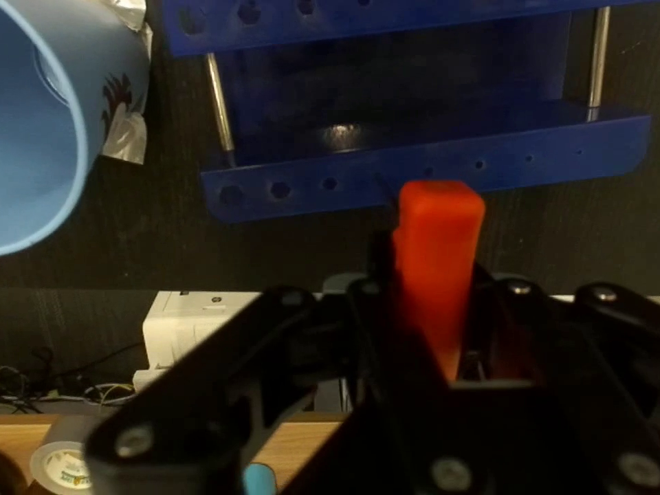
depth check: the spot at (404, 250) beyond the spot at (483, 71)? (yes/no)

No.

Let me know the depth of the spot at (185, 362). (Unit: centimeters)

Looks like 9.8 centimetres.

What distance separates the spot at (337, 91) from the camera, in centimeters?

The depth is 28.1 centimetres.

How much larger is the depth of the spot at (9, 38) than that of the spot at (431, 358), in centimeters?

My estimate is 14.3 centimetres.

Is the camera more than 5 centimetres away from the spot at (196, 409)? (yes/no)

Yes.

